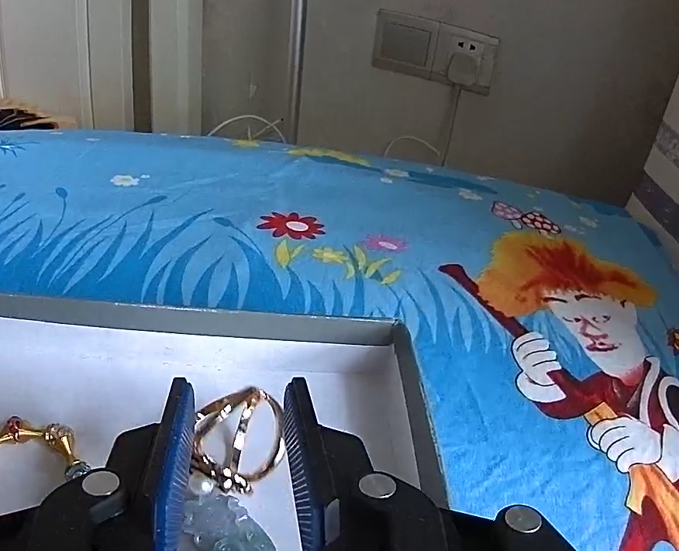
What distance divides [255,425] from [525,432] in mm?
122

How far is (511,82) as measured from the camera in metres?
0.629

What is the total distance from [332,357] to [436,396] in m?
0.053

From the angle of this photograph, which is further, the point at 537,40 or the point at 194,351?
the point at 537,40

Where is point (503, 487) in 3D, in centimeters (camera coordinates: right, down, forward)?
(7.2, 8.5, 17.7)

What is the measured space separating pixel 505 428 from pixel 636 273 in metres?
0.233

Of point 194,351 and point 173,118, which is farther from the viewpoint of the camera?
point 173,118

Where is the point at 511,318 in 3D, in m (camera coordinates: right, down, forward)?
(0.101, 0.024, 0.265)

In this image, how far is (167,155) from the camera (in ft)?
1.164

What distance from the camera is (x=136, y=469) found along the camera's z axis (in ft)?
0.242

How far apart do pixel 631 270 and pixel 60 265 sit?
415mm

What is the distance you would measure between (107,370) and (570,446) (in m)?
0.211

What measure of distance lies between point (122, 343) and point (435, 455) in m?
0.129

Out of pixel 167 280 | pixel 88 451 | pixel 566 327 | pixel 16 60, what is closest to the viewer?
pixel 88 451

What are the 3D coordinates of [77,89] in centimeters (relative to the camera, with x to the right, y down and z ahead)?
(-45.0, -33.8, 71.1)

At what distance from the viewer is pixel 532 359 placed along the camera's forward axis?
0.788 ft

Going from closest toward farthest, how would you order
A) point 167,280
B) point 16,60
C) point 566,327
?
point 167,280 < point 566,327 < point 16,60

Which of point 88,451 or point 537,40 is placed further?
point 537,40

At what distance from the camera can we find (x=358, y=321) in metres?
0.192

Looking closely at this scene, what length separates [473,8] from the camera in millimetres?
581

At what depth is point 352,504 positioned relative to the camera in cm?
7.1

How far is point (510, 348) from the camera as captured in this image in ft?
0.801

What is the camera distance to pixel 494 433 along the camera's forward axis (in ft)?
0.651
